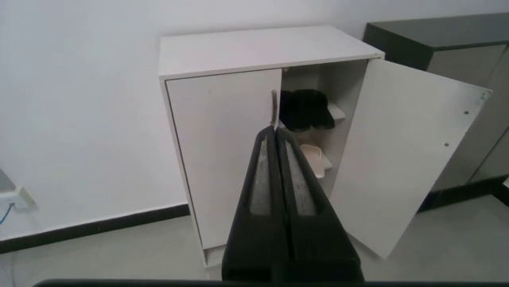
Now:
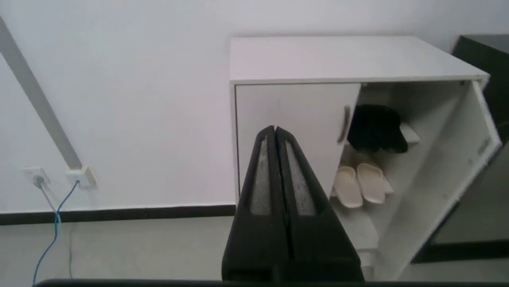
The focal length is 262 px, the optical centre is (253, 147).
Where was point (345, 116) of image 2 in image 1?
[273, 101]
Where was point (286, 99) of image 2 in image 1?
[216, 89]
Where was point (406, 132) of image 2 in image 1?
[333, 111]
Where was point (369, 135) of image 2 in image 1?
[301, 117]
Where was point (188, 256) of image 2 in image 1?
[149, 261]
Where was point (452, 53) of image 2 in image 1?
[362, 38]
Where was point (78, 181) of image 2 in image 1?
[12, 204]
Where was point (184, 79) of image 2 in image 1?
[119, 82]
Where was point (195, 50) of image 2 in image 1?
[125, 52]
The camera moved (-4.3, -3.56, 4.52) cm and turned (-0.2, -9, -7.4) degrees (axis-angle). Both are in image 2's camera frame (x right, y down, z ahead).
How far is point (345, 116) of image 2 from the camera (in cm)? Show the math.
Match in image 1: (273, 101)
Lens distortion: small
Without the rotation = (273, 101) rotated by (0.2, 9, 7.4) degrees = (321, 105)
Parallax in x = 321 - 345 = -24 px
Pixels from centre = 321 - 253 = 68 px
Depth = (focal length × move right - pixels from centre × move ahead) / parallax = (262 × (-4.3) - 68 × 4.52) / (-24) = (-1126.6 - 307.36) / (-24) = -1433.96 / (-24) = 59.7 cm
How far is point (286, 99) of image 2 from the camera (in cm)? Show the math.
Match in image 1: (216, 89)
Lens distortion: small
Without the rotation = (216, 89) rotated by (0.2, 9, 7.4) degrees = (265, 87)
Parallax in x = 265 - 286 = -21 px
Pixels from centre = 265 - 253 = 12 px
Depth = (focal length × move right - pixels from centre × move ahead) / parallax = (262 × (-4.3) - 12 × 4.52) / (-21) = (-1126.6 - 54.24) / (-21) = -1180.84 / (-21) = 56.2 cm
